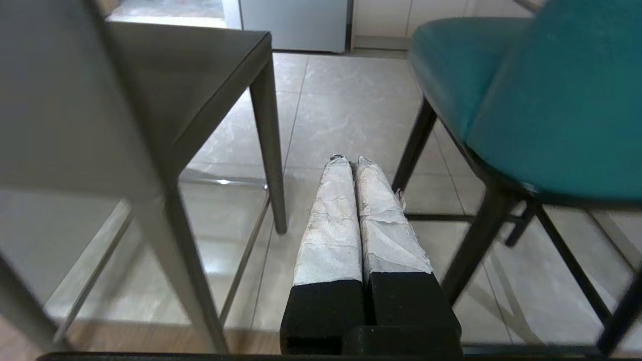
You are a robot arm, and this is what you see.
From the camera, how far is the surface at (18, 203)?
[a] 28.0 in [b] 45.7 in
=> a
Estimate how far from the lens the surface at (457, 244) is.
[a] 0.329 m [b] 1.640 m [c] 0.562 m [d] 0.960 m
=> d
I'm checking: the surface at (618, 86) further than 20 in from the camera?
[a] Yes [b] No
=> b
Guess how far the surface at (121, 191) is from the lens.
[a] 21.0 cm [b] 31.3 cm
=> b
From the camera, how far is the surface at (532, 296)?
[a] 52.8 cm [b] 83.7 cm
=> b
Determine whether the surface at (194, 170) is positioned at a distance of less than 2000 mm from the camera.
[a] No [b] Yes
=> b
